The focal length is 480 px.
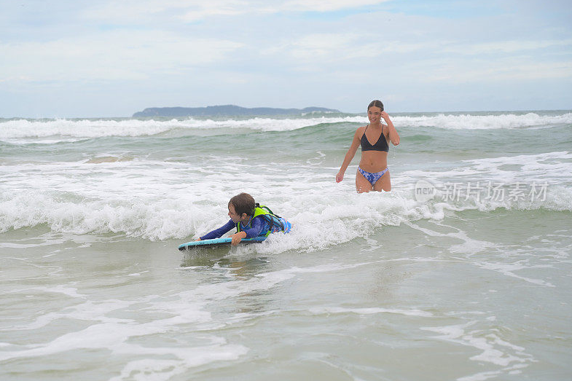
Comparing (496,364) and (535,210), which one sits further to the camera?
(535,210)

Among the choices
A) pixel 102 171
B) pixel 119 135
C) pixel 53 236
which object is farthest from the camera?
pixel 119 135

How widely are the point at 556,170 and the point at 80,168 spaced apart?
10.9 metres

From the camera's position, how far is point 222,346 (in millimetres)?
2842

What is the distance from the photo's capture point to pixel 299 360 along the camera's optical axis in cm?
261

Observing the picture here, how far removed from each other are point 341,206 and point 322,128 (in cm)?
1407

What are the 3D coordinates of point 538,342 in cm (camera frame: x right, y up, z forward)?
(149, -90, 283)

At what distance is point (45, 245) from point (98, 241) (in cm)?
63

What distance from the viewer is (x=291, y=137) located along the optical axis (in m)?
18.9

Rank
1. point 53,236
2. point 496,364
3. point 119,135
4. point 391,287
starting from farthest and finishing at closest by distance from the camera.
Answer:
point 119,135
point 53,236
point 391,287
point 496,364

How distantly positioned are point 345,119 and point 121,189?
27484 mm

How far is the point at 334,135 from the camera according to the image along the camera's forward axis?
18.5 metres

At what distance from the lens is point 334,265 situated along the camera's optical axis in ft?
16.2

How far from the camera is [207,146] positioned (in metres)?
16.7

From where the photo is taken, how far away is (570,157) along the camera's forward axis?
1191 cm

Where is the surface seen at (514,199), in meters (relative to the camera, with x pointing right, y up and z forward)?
(3.60, -0.15, 7.56)

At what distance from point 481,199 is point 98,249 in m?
5.76

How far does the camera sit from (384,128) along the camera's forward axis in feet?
22.1

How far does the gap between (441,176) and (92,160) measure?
30.4 feet

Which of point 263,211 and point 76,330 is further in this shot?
point 263,211

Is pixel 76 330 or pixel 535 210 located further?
pixel 535 210

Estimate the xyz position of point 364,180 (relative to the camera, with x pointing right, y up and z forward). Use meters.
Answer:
(1.16, 0.15, 7.07)

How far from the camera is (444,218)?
6.92 metres
